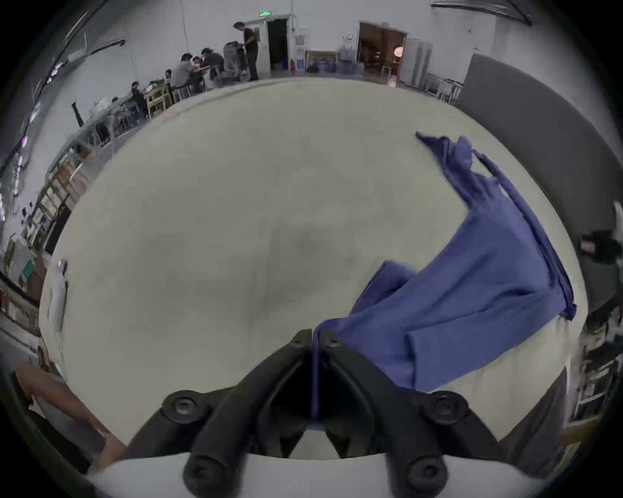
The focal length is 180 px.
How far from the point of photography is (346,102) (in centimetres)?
45.1

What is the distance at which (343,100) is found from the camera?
465 mm

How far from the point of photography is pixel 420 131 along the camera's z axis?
369 millimetres

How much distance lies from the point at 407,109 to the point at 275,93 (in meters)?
0.483

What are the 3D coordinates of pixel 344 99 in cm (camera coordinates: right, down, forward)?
(10.7, -49.5, 47.0)

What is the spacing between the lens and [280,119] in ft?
1.197

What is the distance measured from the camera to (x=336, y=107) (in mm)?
415

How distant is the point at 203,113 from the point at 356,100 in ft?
1.734

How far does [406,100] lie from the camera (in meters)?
0.558

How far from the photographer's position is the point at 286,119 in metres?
0.363

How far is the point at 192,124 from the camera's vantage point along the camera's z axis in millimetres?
406

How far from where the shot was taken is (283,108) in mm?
408

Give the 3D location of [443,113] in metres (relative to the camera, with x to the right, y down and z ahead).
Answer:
(0.608, -0.628, 0.551)

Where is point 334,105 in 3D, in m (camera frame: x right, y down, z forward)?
(0.066, -0.415, 0.426)
